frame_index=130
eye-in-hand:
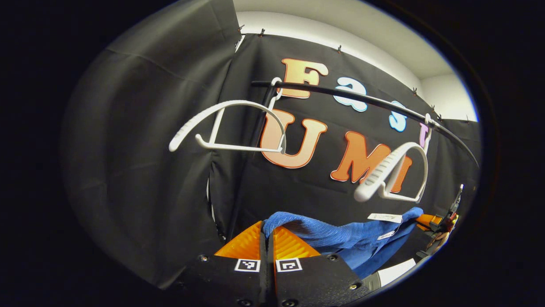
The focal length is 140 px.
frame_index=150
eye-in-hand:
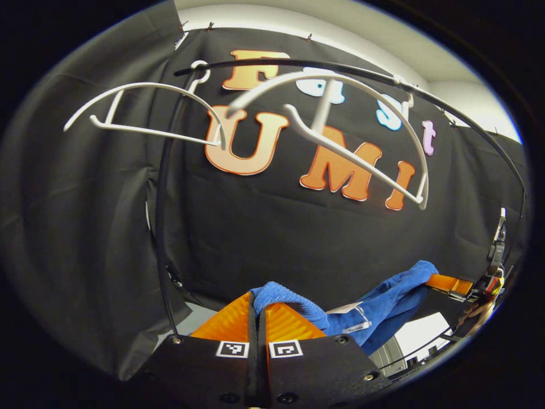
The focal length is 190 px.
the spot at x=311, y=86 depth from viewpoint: 0.640m
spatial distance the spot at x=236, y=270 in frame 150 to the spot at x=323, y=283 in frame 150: 0.478m
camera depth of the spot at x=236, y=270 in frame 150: 0.884m
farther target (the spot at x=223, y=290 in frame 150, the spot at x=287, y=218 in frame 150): The spot at x=223, y=290 in frame 150
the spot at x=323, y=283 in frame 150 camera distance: 0.885m
